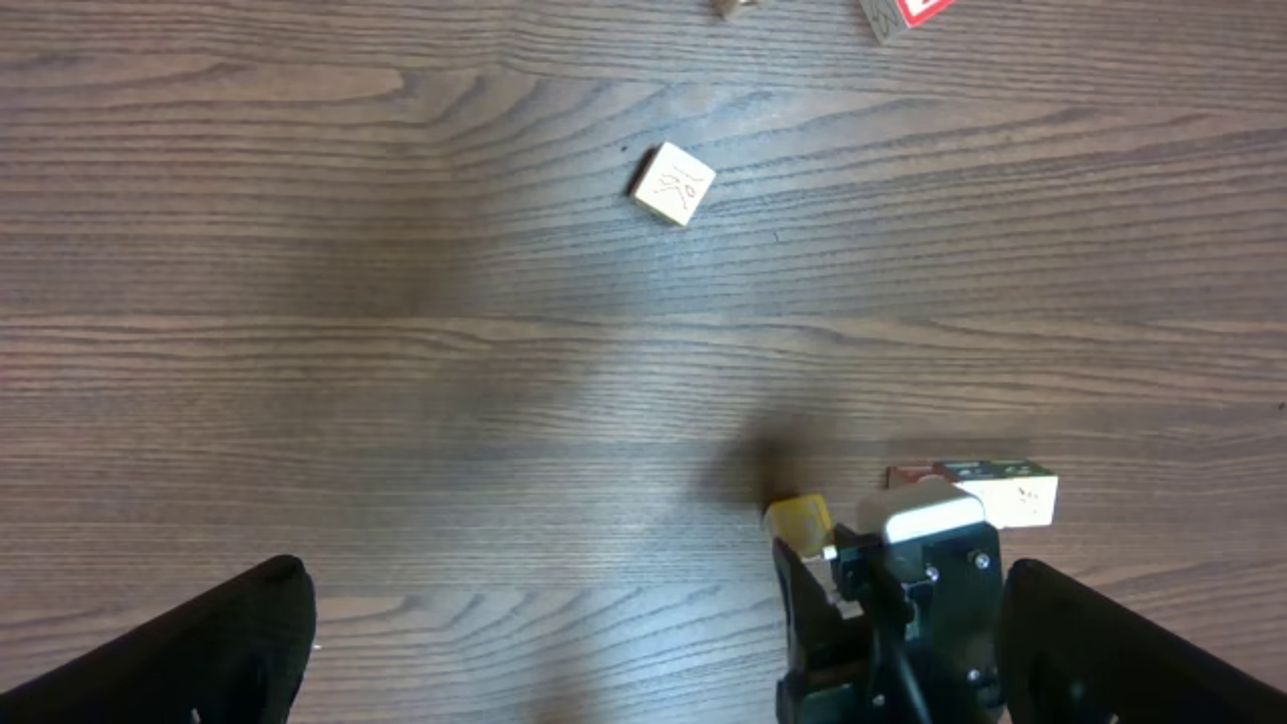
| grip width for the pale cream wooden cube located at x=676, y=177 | 2.9 cm |
